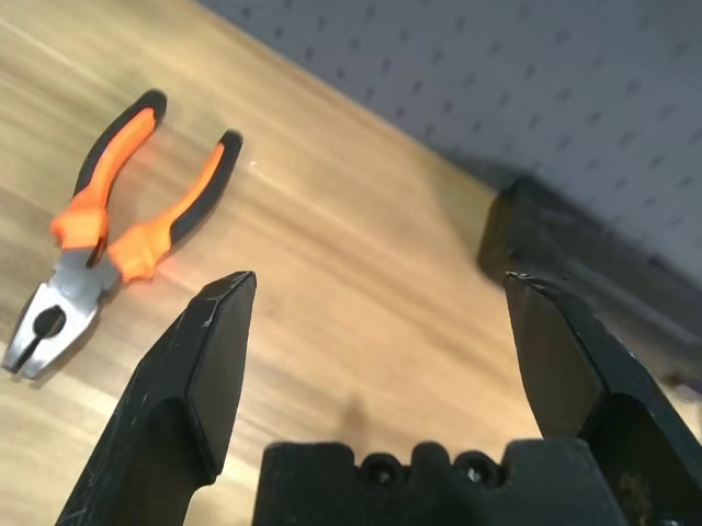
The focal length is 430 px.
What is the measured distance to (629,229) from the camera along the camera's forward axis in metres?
0.304

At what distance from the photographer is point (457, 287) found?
269 millimetres

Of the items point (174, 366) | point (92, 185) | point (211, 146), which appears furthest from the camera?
point (211, 146)

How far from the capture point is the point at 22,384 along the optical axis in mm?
168

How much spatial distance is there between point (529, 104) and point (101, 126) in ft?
0.803

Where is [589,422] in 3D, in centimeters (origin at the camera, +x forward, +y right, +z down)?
(8.1, 4.6, 3.0)

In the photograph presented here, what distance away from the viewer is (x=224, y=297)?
102 mm

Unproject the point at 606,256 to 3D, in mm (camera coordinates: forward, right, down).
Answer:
(284, 172, -3)

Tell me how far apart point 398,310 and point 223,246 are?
102mm

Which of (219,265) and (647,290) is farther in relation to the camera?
(647,290)

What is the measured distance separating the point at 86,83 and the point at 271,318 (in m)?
0.166

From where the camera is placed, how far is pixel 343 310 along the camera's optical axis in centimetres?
23.3

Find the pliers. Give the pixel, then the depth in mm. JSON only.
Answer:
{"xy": [82, 225], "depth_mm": 186}

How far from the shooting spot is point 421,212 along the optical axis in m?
0.285

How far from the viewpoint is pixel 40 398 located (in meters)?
0.168

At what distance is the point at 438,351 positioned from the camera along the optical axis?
0.801ft

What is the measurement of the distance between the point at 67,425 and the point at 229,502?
71 millimetres

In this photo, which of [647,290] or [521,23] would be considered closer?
[521,23]
